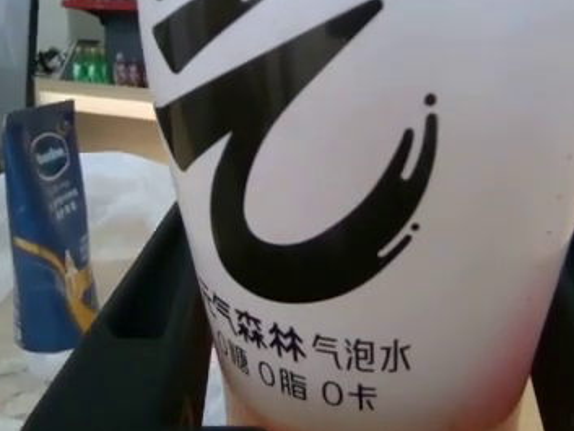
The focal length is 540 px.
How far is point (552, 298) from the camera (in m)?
0.086
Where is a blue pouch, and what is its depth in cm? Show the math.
Location: (56, 295)
Opposite edges: (42, 106), (59, 350)
Apparent size = √((59 − 42)² + (350 − 106)²) = 245 px
Real size ≈ 17.0 cm
Depth = focal length × real size / apparent size = 540 × 17.0 / 245 = 37.5 cm
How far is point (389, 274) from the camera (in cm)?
6.6
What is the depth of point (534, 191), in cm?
6.5
